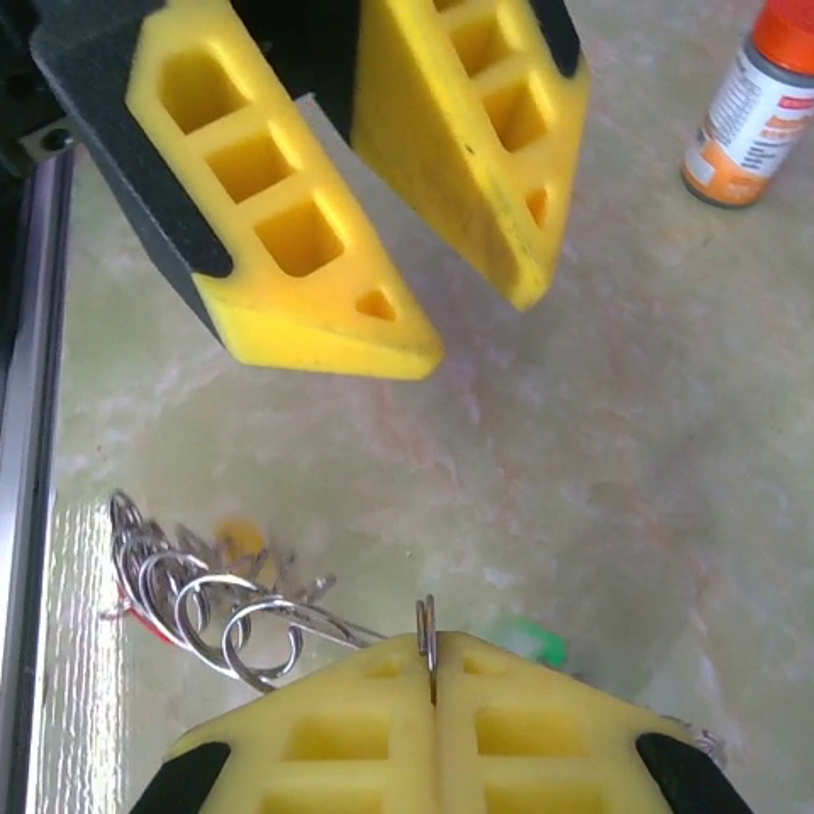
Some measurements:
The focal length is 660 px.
For alignment with the pill bottle seen at (794, 55), would you move the gripper left or right?
A. left
B. right
Answer: B
What is the forward (approach-axis) distance from the jaw tips to the pill bottle seen at (794, 55)?
A. 29.6 cm
B. 15.3 cm
Answer: A
Wrist camera view: which way, up or down, to aim the gripper at the pill bottle seen at (794, 55)?
A. down
B. up
Answer: B
